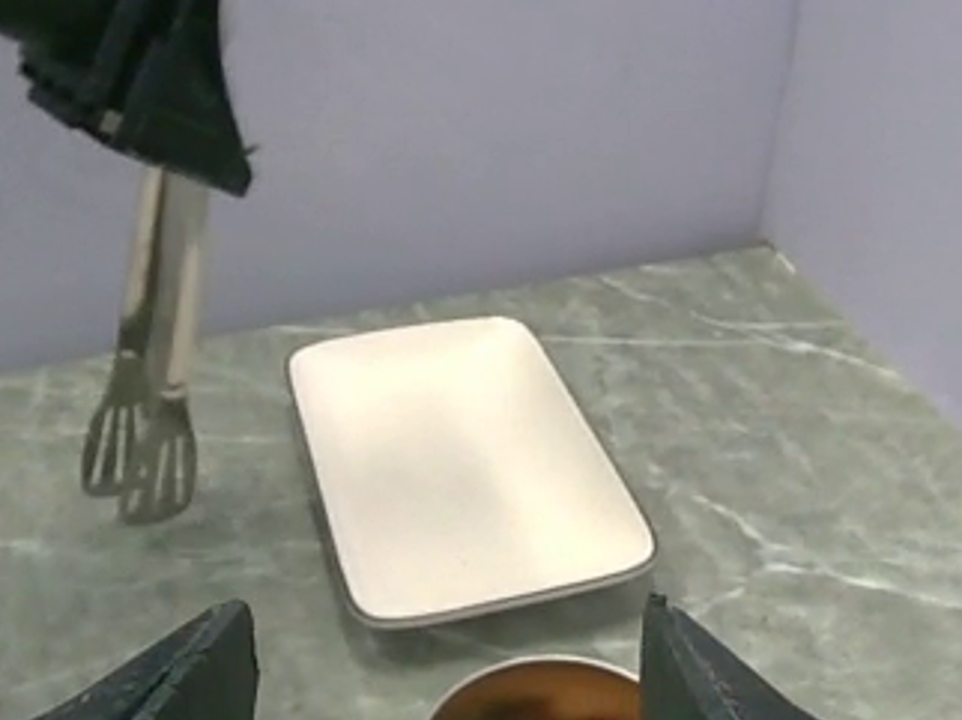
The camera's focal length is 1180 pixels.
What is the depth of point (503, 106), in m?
0.79
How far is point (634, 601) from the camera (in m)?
0.58
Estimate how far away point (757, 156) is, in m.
0.87
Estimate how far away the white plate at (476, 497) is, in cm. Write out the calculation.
Actual size ~ 15.0 cm
Edges: (323, 499), (590, 433)
Apparent size = sqrt((590 - 323)**2 + (499 - 433)**2) = 275 px
Distance from the camera = focal length * actual size / apparent size = 1180 * 15.0 / 275 = 64.4 cm
